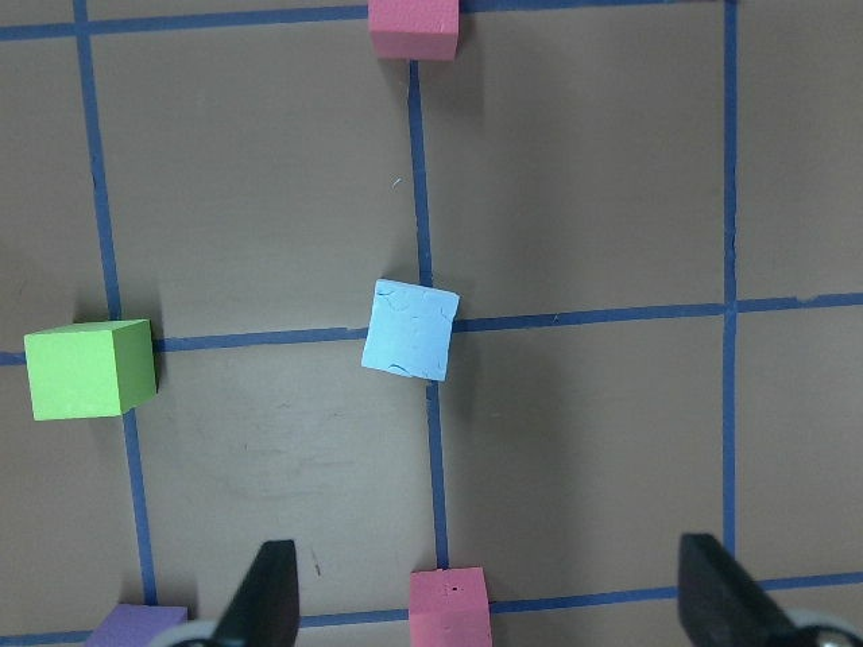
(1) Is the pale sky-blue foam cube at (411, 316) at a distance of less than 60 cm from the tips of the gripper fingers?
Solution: Yep
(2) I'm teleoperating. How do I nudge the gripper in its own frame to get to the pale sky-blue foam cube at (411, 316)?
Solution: 3.1 cm to the left, then 3.3 cm up, then 27.5 cm forward
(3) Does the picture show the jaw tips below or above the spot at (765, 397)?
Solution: Below
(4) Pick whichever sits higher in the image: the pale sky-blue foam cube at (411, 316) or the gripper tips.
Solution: The pale sky-blue foam cube at (411, 316)
